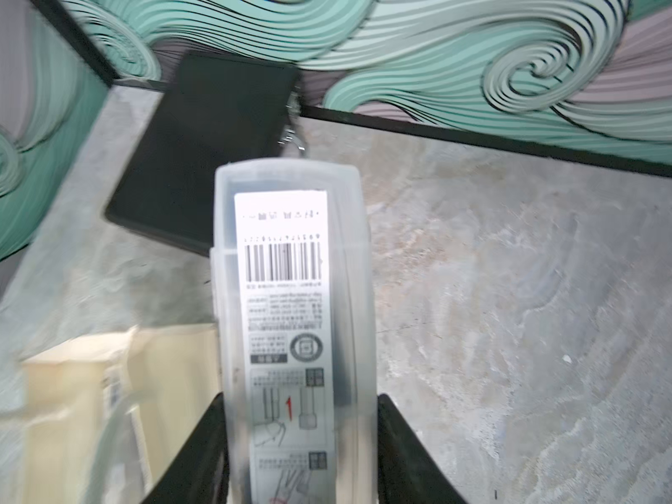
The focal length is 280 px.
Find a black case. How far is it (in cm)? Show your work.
Location: (219, 119)
Edge pixels: (160, 240), (255, 59)
Apparent size = √((255 - 160)² + (240 - 59)²) = 204 px
Actual size ≈ 30.9 cm
Distance from the camera = focal length · actual size / apparent size = 280 · 30.9 / 204 = 42.4 cm
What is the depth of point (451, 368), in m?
0.35
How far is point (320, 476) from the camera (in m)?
0.08
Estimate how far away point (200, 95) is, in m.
0.45
